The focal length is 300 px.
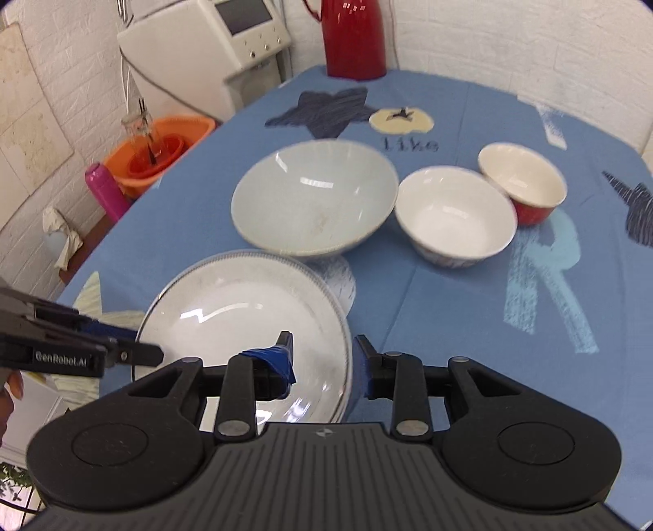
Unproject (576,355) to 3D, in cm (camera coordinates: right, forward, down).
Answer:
(22.8, 19.7, 8.2)

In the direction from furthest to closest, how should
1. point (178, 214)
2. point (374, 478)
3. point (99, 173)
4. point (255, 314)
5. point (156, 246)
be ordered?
point (99, 173)
point (178, 214)
point (156, 246)
point (255, 314)
point (374, 478)

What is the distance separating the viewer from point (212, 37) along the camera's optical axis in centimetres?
48.0

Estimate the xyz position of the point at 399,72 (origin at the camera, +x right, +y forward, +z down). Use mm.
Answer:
(170, 589, -445)

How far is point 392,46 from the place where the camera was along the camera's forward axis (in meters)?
0.57

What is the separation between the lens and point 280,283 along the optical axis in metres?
0.23

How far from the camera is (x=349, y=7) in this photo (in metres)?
0.45

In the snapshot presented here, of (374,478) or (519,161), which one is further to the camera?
(519,161)

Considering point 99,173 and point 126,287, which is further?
point 99,173

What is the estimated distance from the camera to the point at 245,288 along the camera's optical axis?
0.769 feet

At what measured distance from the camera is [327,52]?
1.810 ft

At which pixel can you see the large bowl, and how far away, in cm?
(314,198), 32.1 cm

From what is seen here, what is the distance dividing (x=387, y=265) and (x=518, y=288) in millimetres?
132

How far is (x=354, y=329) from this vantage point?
0.819 ft

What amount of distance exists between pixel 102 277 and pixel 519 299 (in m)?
0.48

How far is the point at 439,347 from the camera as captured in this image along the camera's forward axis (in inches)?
8.98

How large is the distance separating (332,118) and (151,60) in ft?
1.91

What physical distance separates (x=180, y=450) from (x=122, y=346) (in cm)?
16.5
